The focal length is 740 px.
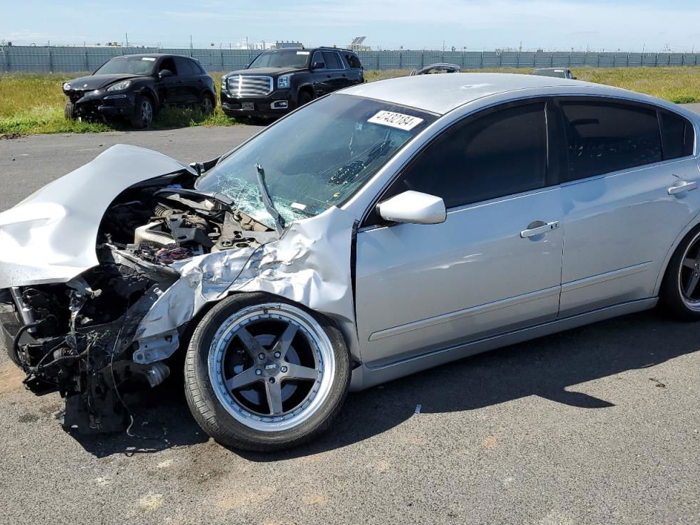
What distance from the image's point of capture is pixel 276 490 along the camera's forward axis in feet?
10.2

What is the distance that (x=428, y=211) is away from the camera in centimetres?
339

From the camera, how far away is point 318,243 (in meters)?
3.45

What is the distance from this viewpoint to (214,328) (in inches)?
131

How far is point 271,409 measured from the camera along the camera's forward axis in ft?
11.1

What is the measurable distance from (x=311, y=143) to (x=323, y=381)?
151 centimetres

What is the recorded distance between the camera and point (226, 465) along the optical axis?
10.7 feet

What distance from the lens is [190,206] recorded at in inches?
166

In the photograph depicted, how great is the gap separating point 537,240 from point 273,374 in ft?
5.17

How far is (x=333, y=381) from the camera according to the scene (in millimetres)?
3467

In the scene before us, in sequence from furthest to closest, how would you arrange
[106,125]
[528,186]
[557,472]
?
[106,125] → [528,186] → [557,472]

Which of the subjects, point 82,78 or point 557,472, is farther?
point 82,78

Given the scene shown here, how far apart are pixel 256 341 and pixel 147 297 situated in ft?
1.76

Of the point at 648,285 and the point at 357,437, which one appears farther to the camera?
the point at 648,285

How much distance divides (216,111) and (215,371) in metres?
17.5

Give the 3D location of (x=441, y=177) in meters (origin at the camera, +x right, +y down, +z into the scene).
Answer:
(0.47, -0.44, 3.81)

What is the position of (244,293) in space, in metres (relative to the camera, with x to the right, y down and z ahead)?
(-0.48, 0.14, 3.41)

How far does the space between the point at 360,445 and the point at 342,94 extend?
232cm

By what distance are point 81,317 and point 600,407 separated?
2.60m

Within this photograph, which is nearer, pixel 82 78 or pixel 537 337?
pixel 537 337

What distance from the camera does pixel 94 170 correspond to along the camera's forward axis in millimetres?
4317

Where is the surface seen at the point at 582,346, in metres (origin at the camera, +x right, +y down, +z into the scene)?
(1.43, 0.51, 4.54)

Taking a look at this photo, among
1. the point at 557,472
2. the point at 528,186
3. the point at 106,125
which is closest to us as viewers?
the point at 557,472
